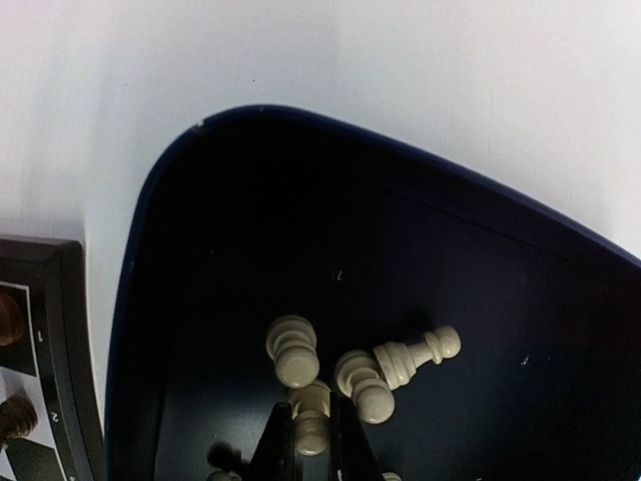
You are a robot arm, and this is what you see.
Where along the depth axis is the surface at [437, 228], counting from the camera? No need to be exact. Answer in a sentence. The surface at [437, 228] sits 0.11 m from the camera.
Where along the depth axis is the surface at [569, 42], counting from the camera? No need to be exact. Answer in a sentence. The surface at [569, 42] sits 0.12 m from the camera.
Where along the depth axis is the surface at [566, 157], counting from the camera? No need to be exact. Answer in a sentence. The surface at [566, 157] sits 0.12 m from the camera.
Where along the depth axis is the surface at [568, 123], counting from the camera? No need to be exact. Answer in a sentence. The surface at [568, 123] sits 0.12 m from the camera.
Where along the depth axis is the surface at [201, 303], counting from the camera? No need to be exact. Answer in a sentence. The surface at [201, 303] sits 0.11 m from the camera.
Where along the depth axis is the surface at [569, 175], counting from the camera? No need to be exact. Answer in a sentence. The surface at [569, 175] sits 0.12 m from the camera.
